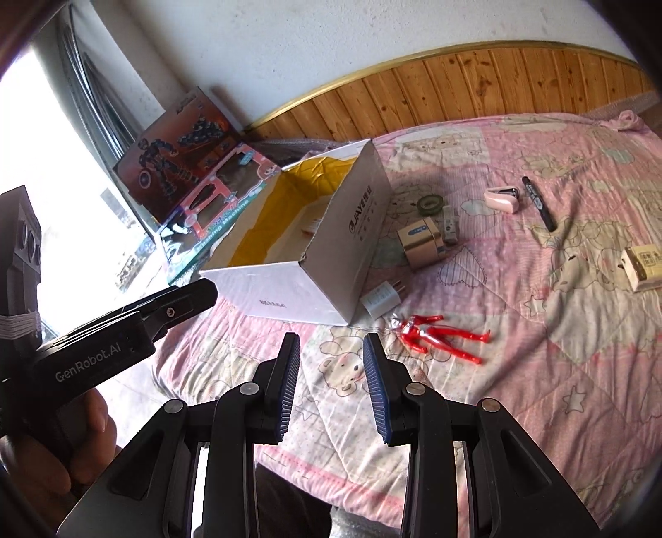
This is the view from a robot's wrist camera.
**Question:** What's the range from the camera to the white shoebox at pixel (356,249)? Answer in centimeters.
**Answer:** 33.9cm.

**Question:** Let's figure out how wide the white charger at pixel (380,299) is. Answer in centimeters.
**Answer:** 3.3cm.

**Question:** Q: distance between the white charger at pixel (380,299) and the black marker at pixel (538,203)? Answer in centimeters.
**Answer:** 28.2cm.

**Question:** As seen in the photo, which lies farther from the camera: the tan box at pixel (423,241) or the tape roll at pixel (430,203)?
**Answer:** The tape roll.

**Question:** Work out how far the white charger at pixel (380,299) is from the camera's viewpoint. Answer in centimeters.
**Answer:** 30.4cm.

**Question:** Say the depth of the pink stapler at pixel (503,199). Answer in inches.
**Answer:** 11.7in.

